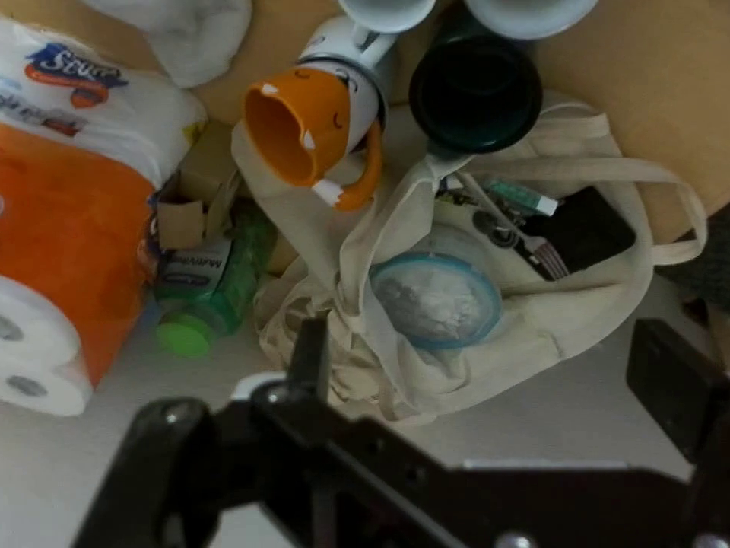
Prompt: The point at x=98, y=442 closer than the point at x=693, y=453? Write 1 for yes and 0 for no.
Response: 0

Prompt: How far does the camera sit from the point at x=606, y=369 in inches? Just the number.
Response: 37.8

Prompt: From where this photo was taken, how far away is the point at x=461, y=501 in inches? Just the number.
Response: 3.0

